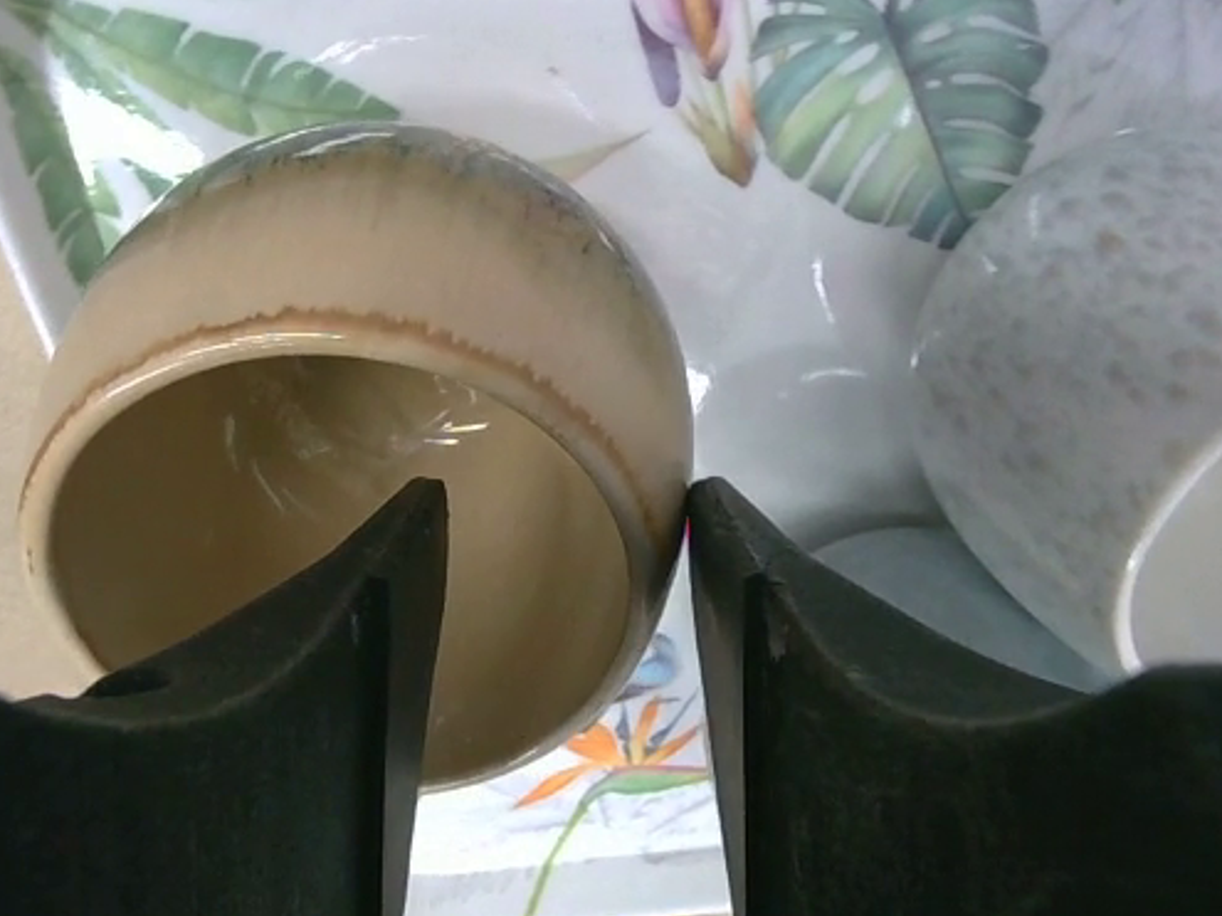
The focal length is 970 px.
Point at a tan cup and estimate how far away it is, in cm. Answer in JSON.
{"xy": [351, 312], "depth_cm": 11.4}
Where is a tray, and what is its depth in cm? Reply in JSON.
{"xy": [791, 20], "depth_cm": 18.1}
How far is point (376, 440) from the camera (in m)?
0.189
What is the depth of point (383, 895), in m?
0.099
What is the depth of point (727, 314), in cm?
21.1
